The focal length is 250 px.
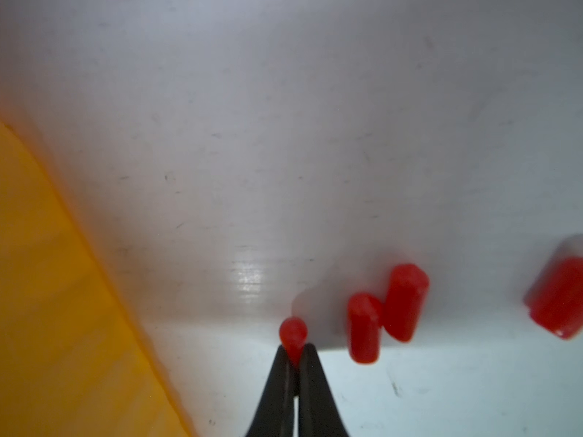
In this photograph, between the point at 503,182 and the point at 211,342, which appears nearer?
the point at 503,182

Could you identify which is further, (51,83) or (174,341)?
(174,341)

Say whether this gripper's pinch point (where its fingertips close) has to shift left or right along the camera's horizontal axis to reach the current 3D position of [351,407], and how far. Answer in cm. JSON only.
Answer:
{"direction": "right", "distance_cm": 2.6}

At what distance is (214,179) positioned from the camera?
0.261ft

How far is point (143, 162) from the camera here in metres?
0.080

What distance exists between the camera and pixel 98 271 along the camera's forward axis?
3.79 inches

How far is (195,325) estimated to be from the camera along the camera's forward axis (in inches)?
4.06

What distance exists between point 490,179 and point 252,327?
9.4cm

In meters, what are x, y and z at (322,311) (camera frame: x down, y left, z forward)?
(0.033, -0.012, 0.094)

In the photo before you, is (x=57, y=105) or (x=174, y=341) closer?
(x=57, y=105)

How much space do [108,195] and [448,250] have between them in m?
0.116

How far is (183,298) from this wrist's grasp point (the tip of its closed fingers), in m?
0.048

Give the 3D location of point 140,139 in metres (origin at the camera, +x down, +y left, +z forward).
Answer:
(-0.023, 0.048, 0.077)

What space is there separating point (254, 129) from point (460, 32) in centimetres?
5.8

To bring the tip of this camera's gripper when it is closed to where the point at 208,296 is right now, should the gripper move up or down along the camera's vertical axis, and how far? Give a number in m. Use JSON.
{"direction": "up", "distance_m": 0.021}

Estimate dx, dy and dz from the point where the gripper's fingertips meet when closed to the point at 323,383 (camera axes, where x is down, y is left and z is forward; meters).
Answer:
(-0.004, -0.009, -0.023)

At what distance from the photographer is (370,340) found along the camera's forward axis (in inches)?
3.34

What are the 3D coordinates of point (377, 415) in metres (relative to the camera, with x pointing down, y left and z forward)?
(0.081, -0.038, 0.108)

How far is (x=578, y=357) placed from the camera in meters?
0.087

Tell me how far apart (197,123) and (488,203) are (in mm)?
90

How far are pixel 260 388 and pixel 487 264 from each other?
0.333 ft

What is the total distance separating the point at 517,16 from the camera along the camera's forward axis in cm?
5.8

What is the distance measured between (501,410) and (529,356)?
27 mm

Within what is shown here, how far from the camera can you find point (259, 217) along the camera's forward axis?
8.3cm

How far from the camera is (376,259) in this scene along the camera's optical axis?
0.276 ft
